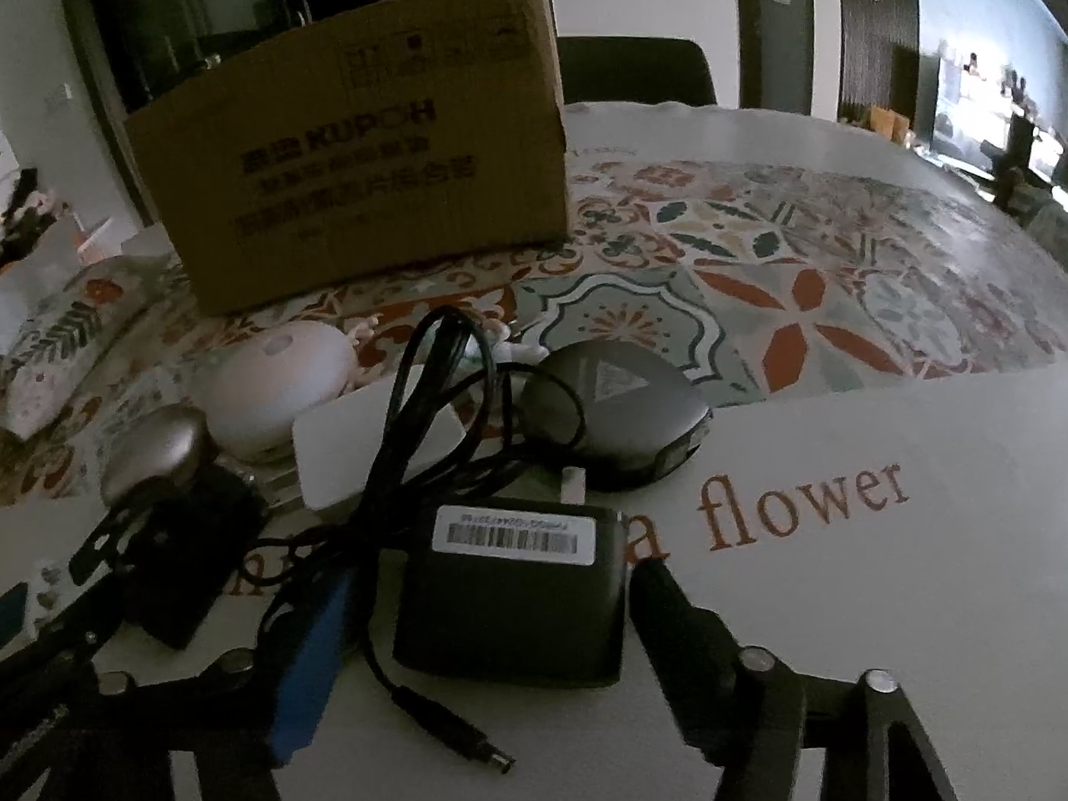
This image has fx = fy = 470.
Q1. What depth would a depth sensor at the camera report for the cardboard box at pixel <396, 131>? (in cm) Roughly is fine.
A1. 18 centimeters

Q2. How wide does the black power adapter at pixel <510, 587> measure? (in cm) Roughly is fine.
A2. 5 centimeters

Q3. From this vantage point, how far off is the black power adapter at pixel <510, 587>? (in cm) Roughly is fine.
A3. 10 centimeters

